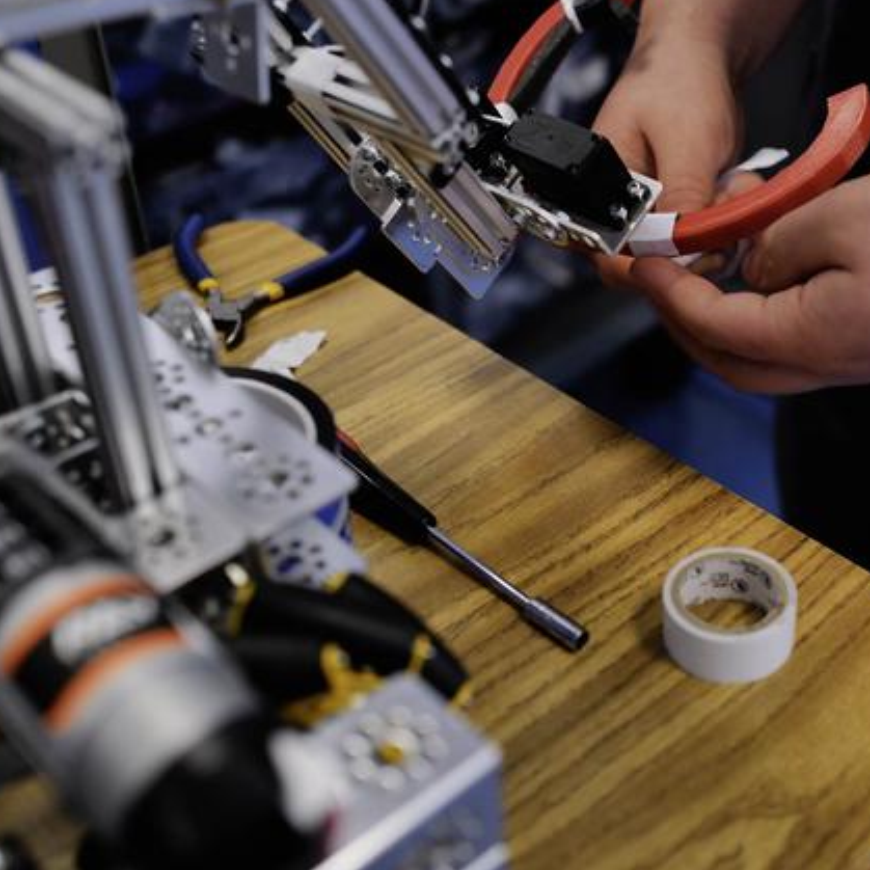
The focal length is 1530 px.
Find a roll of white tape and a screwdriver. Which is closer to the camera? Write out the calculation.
Roll of white tape: at (729, 642), depth ≈ 57.8 cm
Screwdriver: at (430, 534), depth ≈ 64.4 cm
Comparison: 57.8 < 64.4
Answer: roll of white tape
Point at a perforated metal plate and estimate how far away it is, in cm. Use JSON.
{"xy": [206, 447], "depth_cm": 49.6}
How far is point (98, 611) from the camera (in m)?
0.389
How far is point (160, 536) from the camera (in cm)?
46.3
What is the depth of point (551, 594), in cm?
62.9
